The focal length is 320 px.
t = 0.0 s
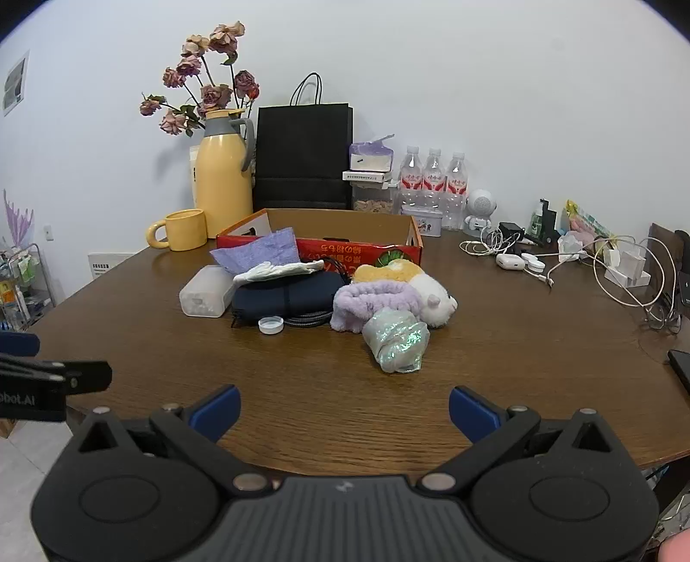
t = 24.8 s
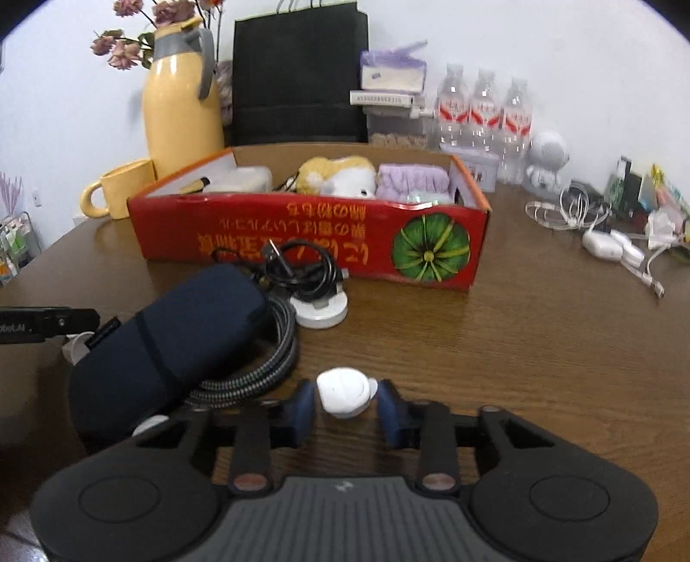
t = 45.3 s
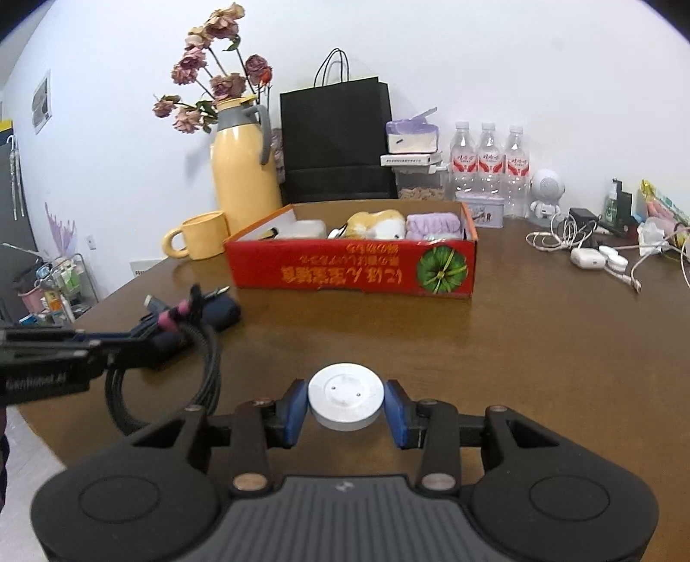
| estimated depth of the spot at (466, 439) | 87mm |
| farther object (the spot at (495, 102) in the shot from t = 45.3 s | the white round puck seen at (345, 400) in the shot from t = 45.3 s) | the spot at (495, 102) in the shot from t = 45.3 s |
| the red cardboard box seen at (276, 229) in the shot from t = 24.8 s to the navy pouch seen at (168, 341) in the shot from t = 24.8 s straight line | 126mm |
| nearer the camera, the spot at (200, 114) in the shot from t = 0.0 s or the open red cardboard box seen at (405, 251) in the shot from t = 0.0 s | the open red cardboard box seen at (405, 251) in the shot from t = 0.0 s |
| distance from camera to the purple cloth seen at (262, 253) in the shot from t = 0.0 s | 463mm |
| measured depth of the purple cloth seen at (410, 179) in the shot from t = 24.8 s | 331mm |
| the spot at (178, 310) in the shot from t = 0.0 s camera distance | 411mm |
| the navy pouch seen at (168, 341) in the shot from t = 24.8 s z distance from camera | 147mm |
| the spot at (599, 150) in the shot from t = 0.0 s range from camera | 658mm |
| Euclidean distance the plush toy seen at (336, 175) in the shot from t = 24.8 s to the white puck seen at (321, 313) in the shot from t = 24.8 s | 194mm |
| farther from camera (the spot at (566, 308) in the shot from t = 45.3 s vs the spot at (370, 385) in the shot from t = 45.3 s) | the spot at (566, 308) in the shot from t = 45.3 s |
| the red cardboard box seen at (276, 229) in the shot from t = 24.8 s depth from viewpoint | 238mm |
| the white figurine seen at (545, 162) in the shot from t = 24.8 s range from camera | 473mm |
